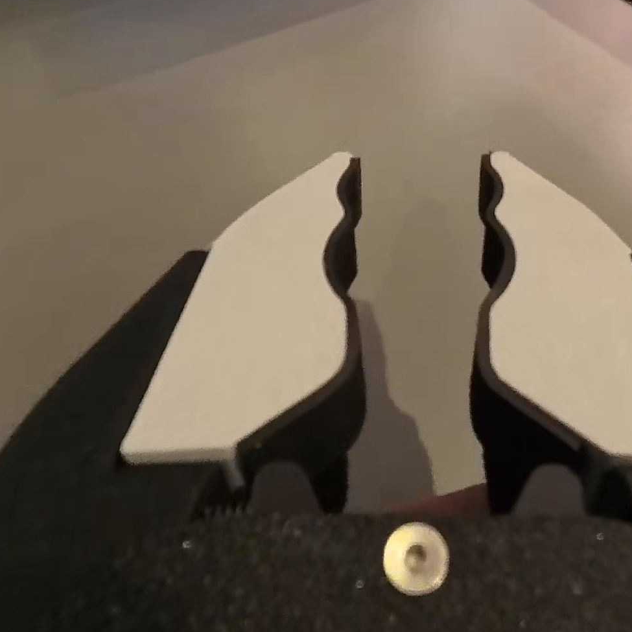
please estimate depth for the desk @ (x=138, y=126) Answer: 0.255 m
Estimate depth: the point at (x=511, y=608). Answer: 0.050 m
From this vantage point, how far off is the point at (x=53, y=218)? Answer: 0.234 m
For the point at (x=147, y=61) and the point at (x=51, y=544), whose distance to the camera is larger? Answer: the point at (x=147, y=61)
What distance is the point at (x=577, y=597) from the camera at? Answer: 0.050 m
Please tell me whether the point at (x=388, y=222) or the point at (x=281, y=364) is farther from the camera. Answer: the point at (x=388, y=222)
